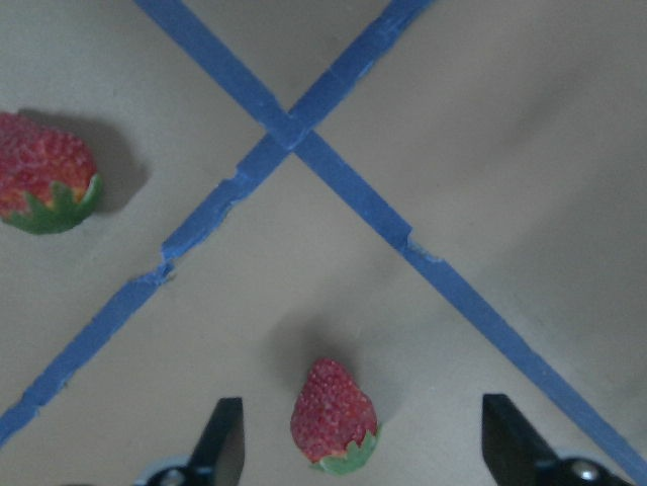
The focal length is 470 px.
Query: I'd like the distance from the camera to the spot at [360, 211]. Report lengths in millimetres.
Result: 161 millimetres
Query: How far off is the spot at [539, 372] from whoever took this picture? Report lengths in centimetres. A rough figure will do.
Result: 19 centimetres
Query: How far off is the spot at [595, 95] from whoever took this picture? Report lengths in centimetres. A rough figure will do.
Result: 15 centimetres
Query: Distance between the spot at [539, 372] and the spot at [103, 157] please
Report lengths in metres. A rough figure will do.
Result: 0.18 metres
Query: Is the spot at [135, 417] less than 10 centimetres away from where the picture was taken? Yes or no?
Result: no
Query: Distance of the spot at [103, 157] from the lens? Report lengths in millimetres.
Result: 151 millimetres
